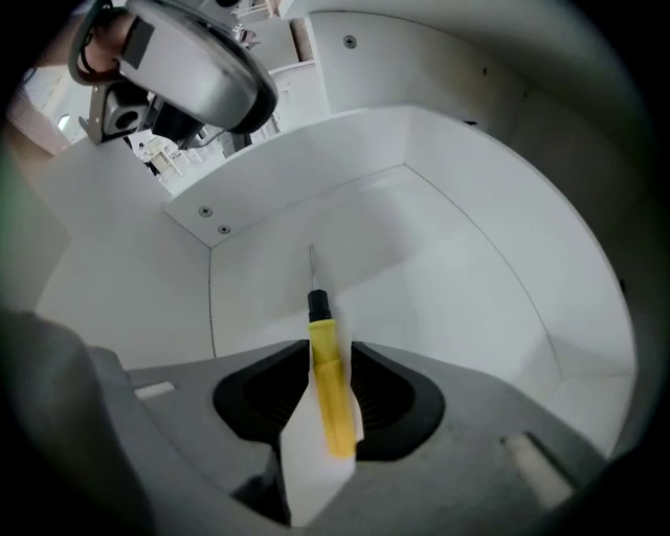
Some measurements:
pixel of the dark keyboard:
no dark keyboard visible
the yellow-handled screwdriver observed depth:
9.7 centimeters
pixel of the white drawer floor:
(x=419, y=263)
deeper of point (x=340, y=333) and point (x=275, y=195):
point (x=275, y=195)
